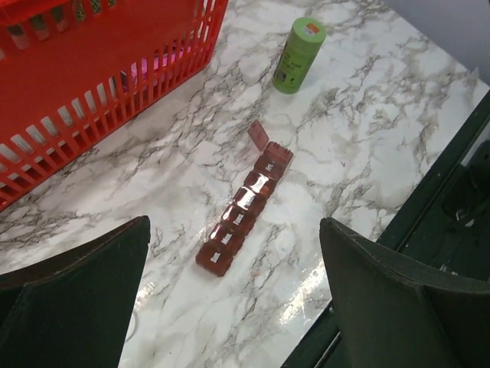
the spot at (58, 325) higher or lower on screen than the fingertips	lower
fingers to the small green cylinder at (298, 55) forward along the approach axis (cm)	34
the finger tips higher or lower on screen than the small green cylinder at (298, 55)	lower
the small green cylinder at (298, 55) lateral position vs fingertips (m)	right by 0.08
